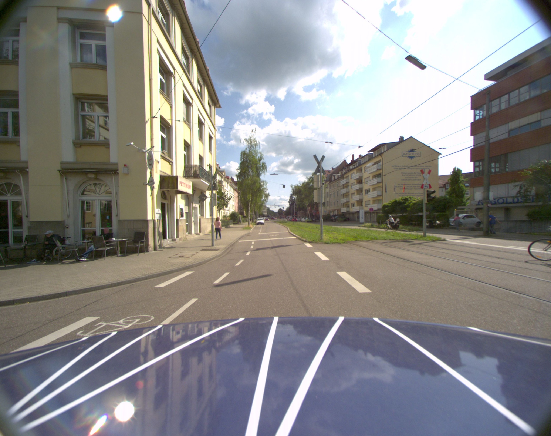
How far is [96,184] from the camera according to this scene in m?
9.13

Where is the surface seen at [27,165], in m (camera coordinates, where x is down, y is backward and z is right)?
(-2.37, -8.48, -10.91)

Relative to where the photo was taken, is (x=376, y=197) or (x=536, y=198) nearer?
(x=536, y=198)

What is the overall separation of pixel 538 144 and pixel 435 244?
30.1 meters

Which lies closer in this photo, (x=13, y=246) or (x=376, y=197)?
(x=13, y=246)

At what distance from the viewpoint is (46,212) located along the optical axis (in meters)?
8.62

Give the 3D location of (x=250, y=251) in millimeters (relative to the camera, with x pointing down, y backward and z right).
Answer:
(1664, -10319, -1398)

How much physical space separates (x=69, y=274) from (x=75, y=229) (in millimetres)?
3889

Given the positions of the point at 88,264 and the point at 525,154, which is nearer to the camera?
the point at 88,264

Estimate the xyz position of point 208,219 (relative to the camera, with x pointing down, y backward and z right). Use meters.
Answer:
(-0.09, -19.04, -6.76)

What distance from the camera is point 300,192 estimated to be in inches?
2615

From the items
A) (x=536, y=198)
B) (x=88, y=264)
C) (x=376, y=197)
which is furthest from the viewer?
(x=376, y=197)

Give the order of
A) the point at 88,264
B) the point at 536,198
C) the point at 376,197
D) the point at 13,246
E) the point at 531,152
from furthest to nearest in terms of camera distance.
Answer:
the point at 376,197 → the point at 531,152 → the point at 536,198 → the point at 13,246 → the point at 88,264

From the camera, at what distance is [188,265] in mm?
7325

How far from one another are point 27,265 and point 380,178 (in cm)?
4743

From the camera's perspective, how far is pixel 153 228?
9519 mm

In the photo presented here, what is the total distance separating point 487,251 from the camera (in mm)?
8206

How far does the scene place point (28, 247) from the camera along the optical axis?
8588mm

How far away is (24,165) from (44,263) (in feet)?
15.2

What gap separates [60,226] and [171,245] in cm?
461

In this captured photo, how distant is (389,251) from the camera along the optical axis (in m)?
8.66

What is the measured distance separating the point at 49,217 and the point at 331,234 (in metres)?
16.8

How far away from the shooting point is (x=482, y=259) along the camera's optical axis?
6966 mm
